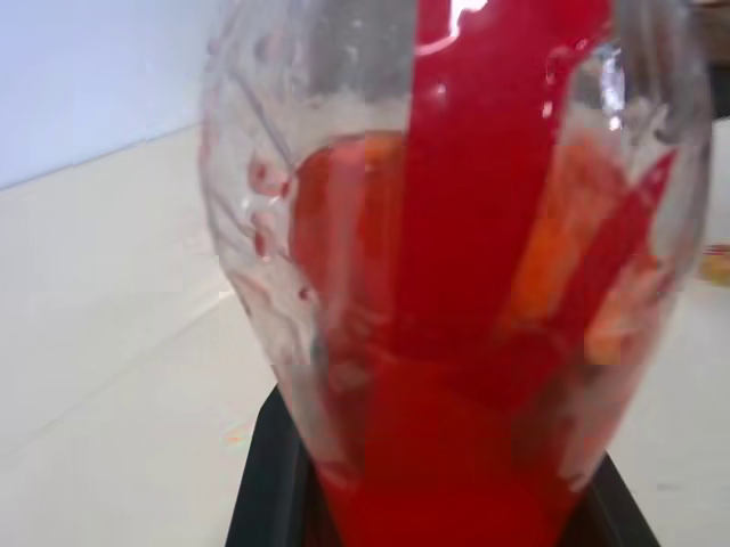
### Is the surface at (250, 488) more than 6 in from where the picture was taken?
No.

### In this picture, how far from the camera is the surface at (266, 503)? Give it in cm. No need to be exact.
6 cm from the camera.

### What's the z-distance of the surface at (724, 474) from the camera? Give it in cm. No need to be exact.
16 cm.

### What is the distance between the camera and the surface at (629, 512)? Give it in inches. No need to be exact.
The depth is 3 in.

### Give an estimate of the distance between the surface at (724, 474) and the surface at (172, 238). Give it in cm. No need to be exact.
About 36 cm, straight-line.

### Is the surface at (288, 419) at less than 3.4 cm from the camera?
No.

